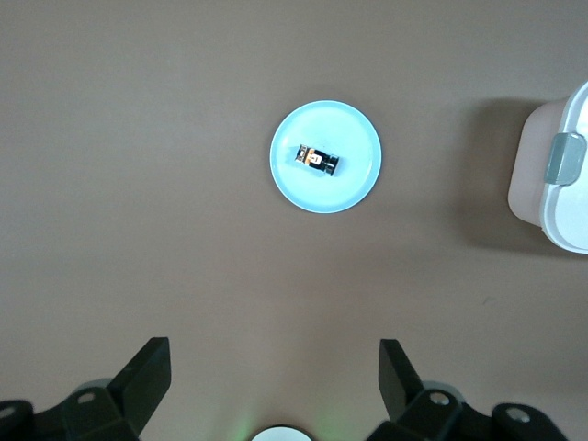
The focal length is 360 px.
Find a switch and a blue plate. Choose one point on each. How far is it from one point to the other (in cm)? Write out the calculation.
Switch: at (318, 159), depth ≈ 57.0 cm
Blue plate: at (349, 188), depth ≈ 61.3 cm
Offset across the image ≈ 7.1 cm
Depth offset = 61.3 - 57.0 = 4.3 cm
Straight-line distance = √(offset across the image² + depth offset²) = √(7.1² + 4.3²) = 8.3 cm
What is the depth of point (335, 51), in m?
0.579
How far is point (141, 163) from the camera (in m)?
0.620
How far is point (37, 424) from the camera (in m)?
0.100
